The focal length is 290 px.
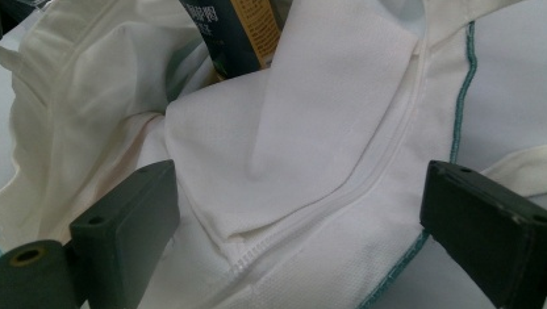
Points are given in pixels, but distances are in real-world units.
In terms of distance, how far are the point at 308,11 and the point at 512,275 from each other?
5.94 inches

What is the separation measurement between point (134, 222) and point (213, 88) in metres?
0.113

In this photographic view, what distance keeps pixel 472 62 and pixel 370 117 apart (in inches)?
1.83

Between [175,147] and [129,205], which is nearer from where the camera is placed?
[129,205]

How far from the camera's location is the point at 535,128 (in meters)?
0.159

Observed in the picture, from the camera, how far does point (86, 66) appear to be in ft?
0.574

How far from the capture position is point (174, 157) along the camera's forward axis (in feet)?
0.427

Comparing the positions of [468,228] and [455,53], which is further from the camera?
[455,53]

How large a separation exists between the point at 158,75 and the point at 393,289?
7.54 inches

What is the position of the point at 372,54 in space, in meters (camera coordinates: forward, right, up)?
(0.148, 0.052, 0.052)

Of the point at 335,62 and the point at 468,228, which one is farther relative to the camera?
the point at 335,62

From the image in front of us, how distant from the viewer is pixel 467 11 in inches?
4.70

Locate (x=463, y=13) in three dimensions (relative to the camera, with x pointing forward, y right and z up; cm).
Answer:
(12.1, 8.1, 6.0)

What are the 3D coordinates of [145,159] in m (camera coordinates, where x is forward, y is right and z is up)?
(0.132, -0.059, -0.002)

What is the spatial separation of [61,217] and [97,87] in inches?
3.24

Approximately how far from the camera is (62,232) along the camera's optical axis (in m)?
0.167

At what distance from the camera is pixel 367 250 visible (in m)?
0.093

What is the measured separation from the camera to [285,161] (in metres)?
0.146

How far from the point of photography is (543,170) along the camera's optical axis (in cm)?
14.7

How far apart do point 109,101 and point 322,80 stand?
0.135m

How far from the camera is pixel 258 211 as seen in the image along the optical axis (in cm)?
11.3

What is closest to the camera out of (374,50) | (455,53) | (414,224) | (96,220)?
(96,220)

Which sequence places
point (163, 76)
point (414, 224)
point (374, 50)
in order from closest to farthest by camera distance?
point (414, 224) < point (374, 50) < point (163, 76)
